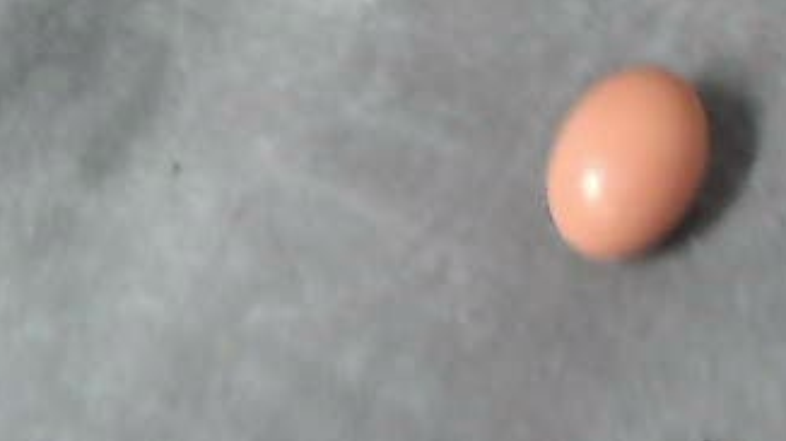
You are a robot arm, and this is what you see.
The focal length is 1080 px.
Query: How broad is the egg at <630, 160>, in cm? Round it.
Result: The physical width of the egg at <630, 160> comes out to 4 centimeters.
